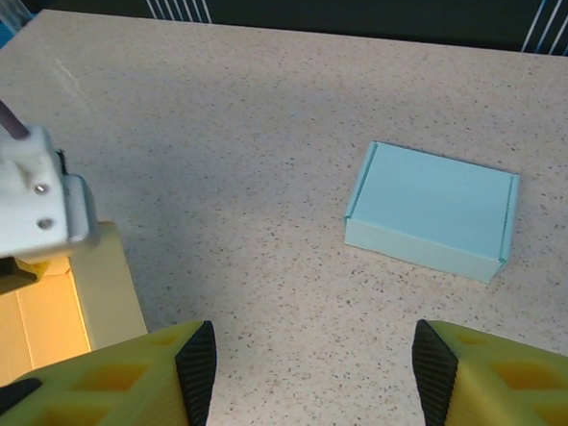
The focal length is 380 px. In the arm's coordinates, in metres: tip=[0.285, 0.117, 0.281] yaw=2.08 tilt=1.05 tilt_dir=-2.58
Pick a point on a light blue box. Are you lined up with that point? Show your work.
Light blue box: at (438, 213)
Spot straight below the gripper: (342, 414)
Gap right in the picture: about 0.103 m
Gap up in the picture: about 0.167 m
Picture right, in the arm's axes = (cos(yaw), sin(yaw)) = (cos(2.08), sin(2.08)) = (-0.487, 0.873)
Picture up, in the arm's axes = (-sin(yaw), cos(yaw)) = (-0.873, -0.487)
Move = gap right * picture right + gap up * picture up = 0.103 * (-0.487, 0.873) + 0.167 * (-0.873, -0.487) = (-0.196, 0.009) m
Target = tip + move = (0.285, 0.117) + (-0.196, 0.009) = (0.089, 0.126) m
Length of the move = sqrt((-0.196)^2 + 0.009^2) = 0.196 m
Lined up (within 0.02 m)? 0.196 >= 0.02, so no
